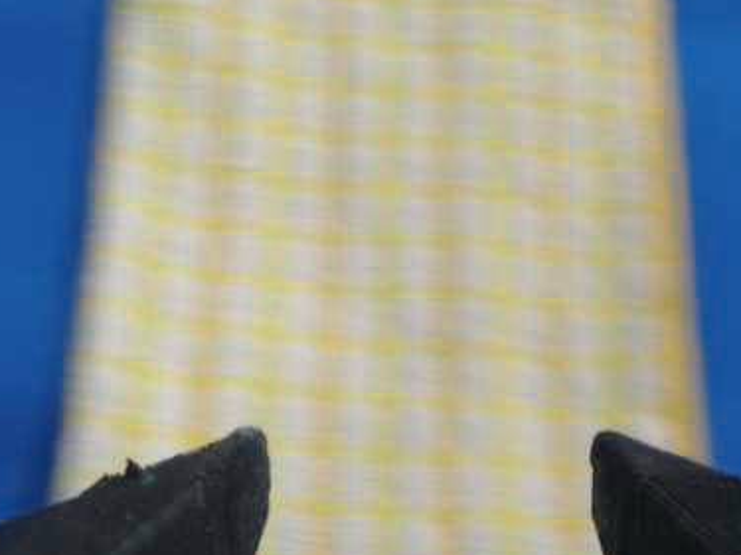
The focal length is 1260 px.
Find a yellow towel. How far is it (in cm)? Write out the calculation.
Position in the image: (388, 241)
Edges: (72, 380), (696, 380)
Size in pixels = 696 − 72 = 624 px
Real size ≈ 13.6 cm
Depth = focal length × real size / size in pixels = 1260 × 13.6 / 624 = 27.5 cm
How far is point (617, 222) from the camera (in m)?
0.296
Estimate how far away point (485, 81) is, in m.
0.305
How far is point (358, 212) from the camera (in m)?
0.286
